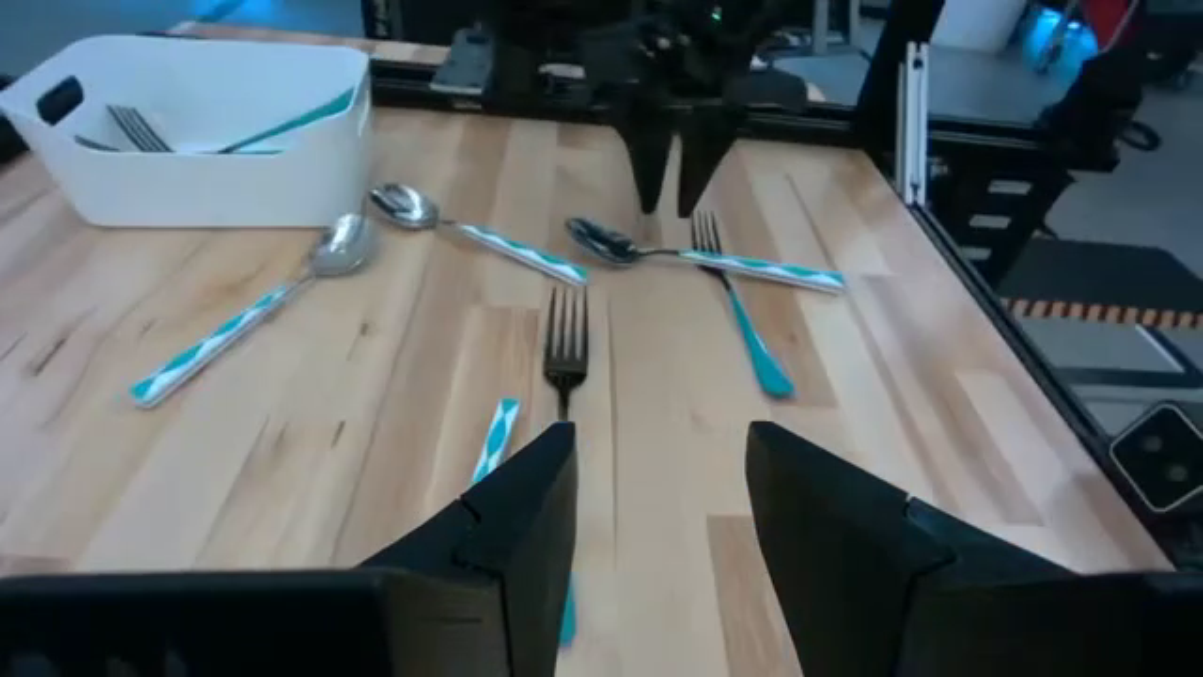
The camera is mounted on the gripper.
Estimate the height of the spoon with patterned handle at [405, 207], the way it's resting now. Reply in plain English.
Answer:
I'd say 0.015 m.
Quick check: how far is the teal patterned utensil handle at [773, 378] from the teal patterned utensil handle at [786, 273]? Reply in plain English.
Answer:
0.109 m or so.
